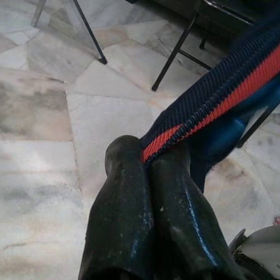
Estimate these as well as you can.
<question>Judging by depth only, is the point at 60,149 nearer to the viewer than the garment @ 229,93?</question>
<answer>no</answer>
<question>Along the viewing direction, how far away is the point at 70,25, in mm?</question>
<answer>1116mm, roughly.</answer>
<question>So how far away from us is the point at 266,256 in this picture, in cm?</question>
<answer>Somewhere near 32.6cm.</answer>
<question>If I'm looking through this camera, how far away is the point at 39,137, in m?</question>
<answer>Approximately 0.783m.</answer>
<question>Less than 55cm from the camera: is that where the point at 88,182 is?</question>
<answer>no</answer>
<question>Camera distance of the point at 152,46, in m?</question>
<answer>1.136m, roughly.</answer>
